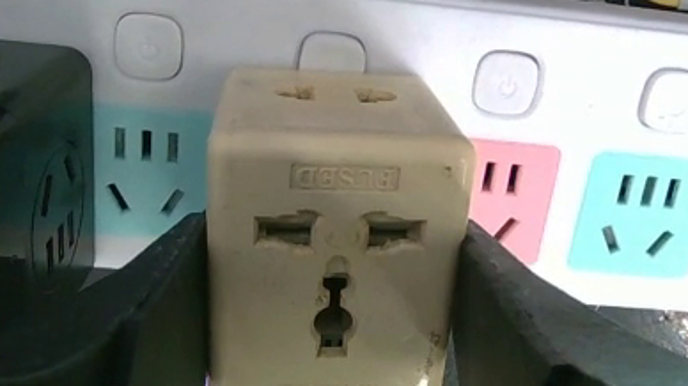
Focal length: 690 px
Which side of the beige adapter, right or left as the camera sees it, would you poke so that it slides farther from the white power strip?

right

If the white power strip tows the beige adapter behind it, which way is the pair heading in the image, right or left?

right

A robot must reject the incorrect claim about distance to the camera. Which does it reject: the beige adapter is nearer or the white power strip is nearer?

the white power strip is nearer

